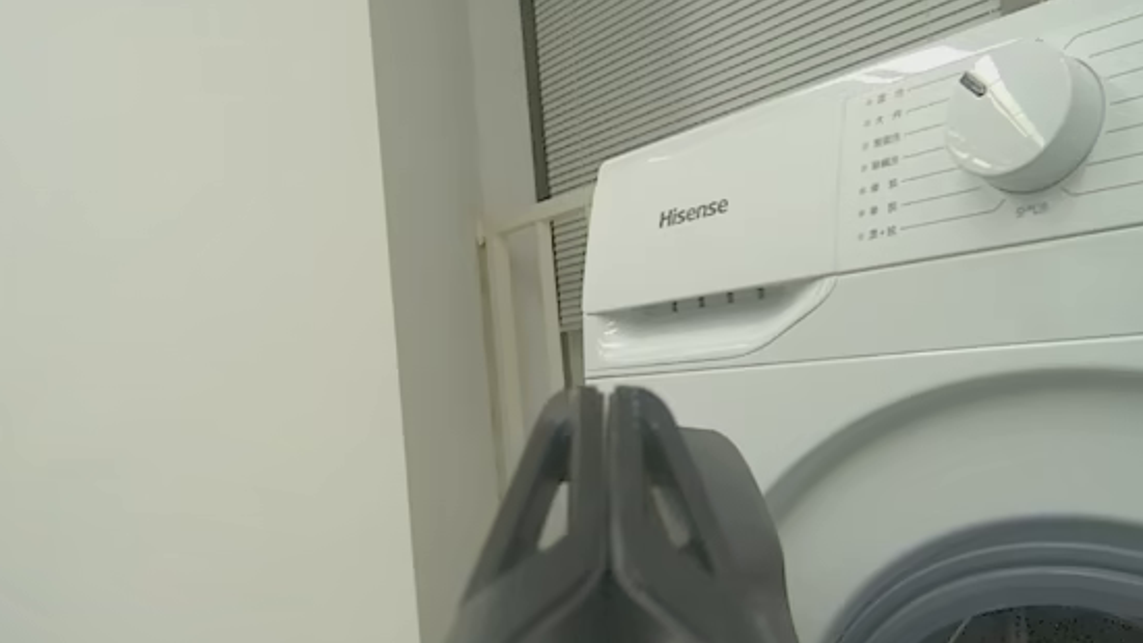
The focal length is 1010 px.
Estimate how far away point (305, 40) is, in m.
1.66
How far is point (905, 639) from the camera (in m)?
0.42
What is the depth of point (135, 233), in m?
1.68
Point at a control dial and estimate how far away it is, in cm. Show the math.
Pixel: (1021, 115)
Endpoints: (1005, 192), (1045, 43)
Size in the image = sqrt((1045 - 1005)^2 + (192 - 43)^2) = 154 px
True size: about 5.9 cm
Distance = focal length * true size / size in the image = 1010 * 5.9 / 154 = 38.7 cm
